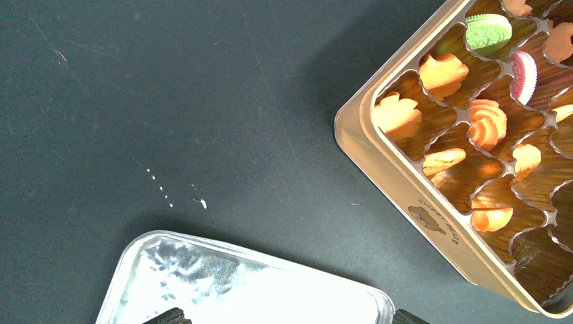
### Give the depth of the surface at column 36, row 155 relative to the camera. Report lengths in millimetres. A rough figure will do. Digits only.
174

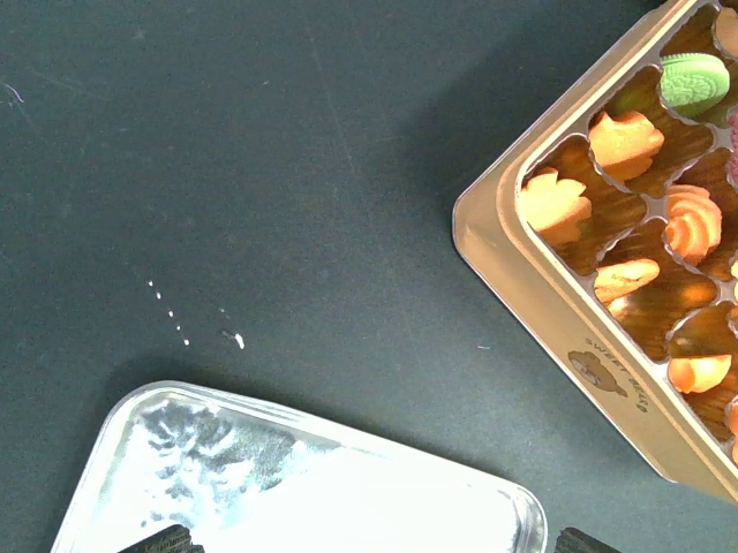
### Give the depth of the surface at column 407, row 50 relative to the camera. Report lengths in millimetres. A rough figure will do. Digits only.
225

